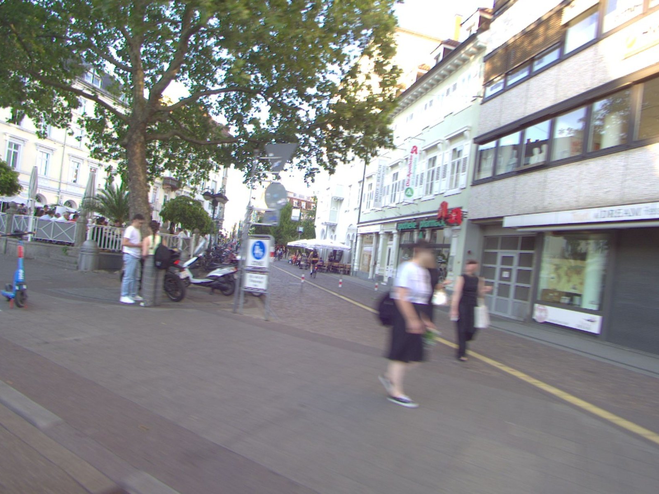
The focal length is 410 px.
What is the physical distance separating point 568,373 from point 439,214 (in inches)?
458

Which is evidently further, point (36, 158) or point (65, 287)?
point (36, 158)

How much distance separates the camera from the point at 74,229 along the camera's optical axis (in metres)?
14.0

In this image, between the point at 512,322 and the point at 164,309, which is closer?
the point at 164,309

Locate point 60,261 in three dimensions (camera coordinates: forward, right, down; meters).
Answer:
(12.94, -8.71, 0.45)

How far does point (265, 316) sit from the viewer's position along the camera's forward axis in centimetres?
864

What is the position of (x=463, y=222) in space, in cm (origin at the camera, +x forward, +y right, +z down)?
(1829, 595, -104)

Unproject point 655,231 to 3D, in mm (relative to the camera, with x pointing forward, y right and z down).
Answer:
(10370, 8150, -355)

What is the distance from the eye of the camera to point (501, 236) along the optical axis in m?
16.2

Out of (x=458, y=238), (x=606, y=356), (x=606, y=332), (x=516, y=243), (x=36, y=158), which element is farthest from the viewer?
(x=36, y=158)

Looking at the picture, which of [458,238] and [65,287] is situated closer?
[65,287]

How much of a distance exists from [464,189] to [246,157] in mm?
9749

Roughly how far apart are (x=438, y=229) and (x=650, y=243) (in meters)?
10.4

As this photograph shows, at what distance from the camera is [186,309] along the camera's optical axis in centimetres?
827

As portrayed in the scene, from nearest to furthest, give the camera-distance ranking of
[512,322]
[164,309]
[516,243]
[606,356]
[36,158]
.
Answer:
[164,309] → [606,356] → [512,322] → [516,243] → [36,158]

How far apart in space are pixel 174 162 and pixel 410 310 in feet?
60.2

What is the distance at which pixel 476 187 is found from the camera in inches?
660

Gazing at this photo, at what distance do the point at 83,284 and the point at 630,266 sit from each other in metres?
13.9

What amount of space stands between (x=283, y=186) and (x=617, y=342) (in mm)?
9651

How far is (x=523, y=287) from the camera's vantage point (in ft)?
48.3

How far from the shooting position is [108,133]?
17.7 m

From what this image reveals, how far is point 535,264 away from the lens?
45.5ft

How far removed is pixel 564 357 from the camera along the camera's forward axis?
8.30m
